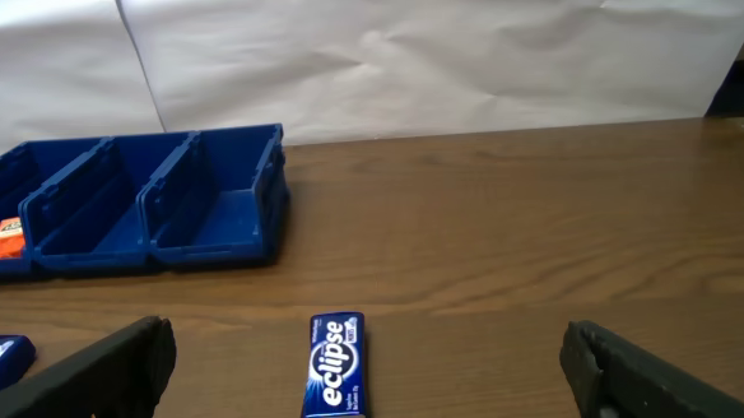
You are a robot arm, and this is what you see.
[request] How much should the end effector move right or left, up or down, and forward or back to get to the blue pack near (336, 391)?
[A] left: 0.023 m / down: 0.147 m / forward: 0.087 m [B] left: 0.023 m / up: 0.147 m / forward: 0.087 m [C] right: 0.023 m / up: 0.147 m / forward: 0.087 m [D] right: 0.023 m / down: 0.147 m / forward: 0.087 m
[reply] [A]
[request] How far the fingers are from the orange box near (5, 245)?
[A] 0.218 m [B] 0.449 m [C] 0.313 m
[reply] [B]
[request] How far apart sideways are the gripper tips and the blue plastic three-compartment tray near (89, 180), and in what direction?
[A] right: 0.293 m [B] left: 0.293 m
[reply] [B]
